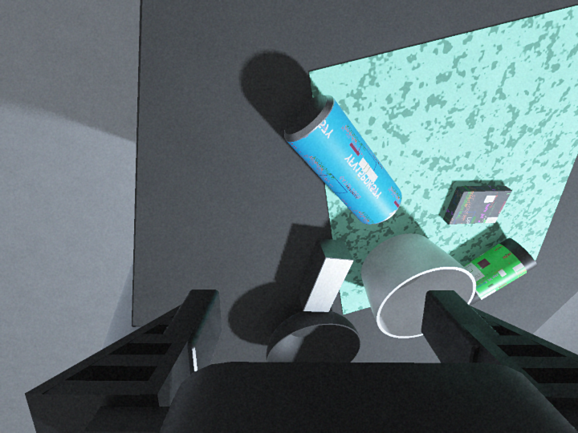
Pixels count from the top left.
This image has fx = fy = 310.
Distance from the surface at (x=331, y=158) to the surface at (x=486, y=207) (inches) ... 9.6
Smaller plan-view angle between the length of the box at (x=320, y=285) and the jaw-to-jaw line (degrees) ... 74
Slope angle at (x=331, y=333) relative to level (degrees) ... 36
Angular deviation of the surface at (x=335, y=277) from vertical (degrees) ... 90
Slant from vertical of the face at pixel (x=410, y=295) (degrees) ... 9
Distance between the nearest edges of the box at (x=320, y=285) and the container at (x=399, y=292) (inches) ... 1.4
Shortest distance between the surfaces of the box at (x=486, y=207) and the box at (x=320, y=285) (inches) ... 5.2
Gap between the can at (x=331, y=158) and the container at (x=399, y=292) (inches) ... 2.7
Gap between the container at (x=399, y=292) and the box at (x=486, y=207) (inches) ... 1.1
